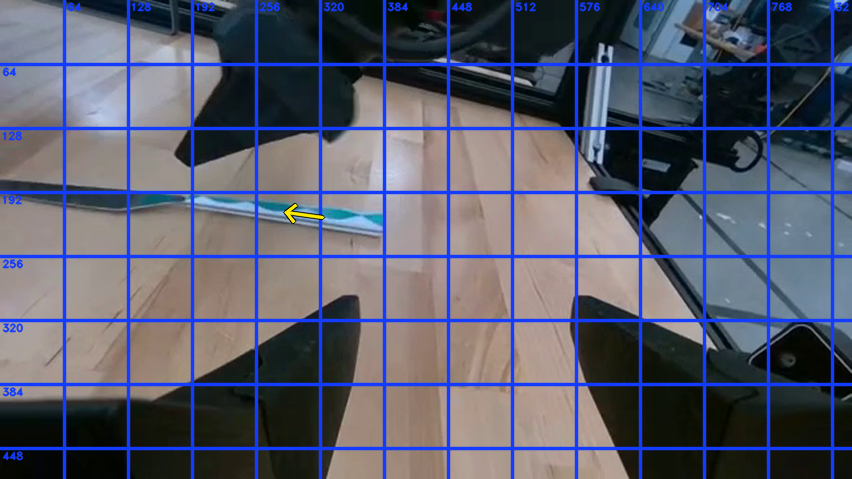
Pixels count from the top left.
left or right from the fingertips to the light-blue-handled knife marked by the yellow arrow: left
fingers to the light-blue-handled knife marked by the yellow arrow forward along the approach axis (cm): 16.7
